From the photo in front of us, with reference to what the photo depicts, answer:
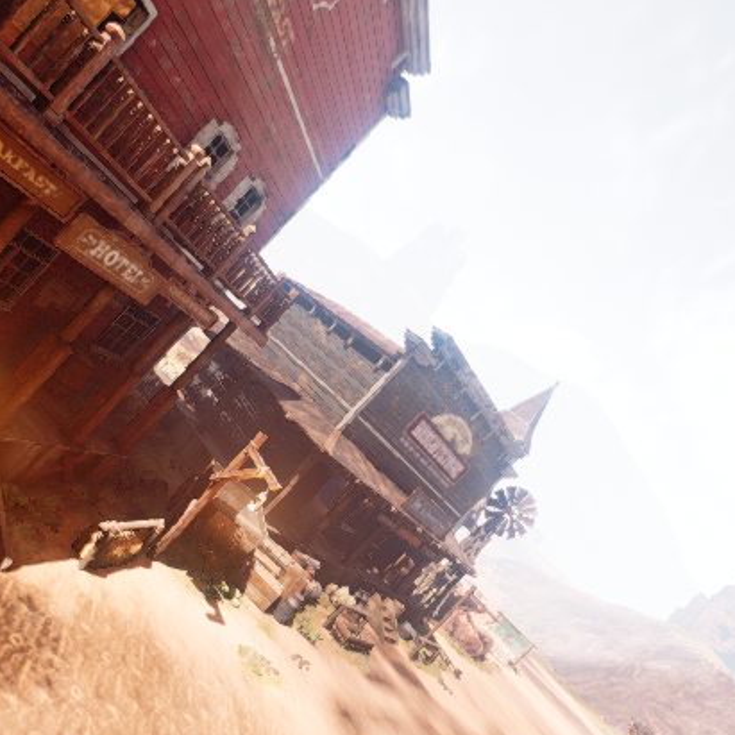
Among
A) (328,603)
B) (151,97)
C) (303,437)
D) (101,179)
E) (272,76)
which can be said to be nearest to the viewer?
(101,179)

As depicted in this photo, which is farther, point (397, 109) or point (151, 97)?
point (397, 109)

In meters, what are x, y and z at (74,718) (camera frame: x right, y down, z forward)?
(-3.47, 4.14, 6.11)

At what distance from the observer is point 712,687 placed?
58.4m

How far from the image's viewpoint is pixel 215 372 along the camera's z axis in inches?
903

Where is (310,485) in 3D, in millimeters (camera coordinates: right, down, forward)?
(-1798, 3729, 17265)

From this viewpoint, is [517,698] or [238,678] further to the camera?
[517,698]

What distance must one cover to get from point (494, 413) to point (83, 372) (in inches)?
600

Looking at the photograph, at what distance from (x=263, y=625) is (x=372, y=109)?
43.8ft

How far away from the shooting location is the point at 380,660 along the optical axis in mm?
16710

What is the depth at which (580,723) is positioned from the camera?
41.6 meters

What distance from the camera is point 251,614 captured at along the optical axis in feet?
40.5

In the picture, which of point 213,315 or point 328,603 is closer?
point 213,315

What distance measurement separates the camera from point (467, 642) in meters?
28.8

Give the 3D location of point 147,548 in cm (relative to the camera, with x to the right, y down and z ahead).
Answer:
(-419, 346, 1032)

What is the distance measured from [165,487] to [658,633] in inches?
3153

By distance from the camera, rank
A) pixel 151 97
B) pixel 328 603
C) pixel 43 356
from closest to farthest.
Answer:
pixel 43 356 < pixel 151 97 < pixel 328 603

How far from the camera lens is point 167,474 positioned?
15996 mm

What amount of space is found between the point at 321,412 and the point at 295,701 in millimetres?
9823

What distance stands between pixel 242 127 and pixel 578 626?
79.8 metres

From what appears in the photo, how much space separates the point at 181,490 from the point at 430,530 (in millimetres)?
9865

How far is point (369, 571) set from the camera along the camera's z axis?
70.4 ft

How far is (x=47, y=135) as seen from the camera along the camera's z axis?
569 cm
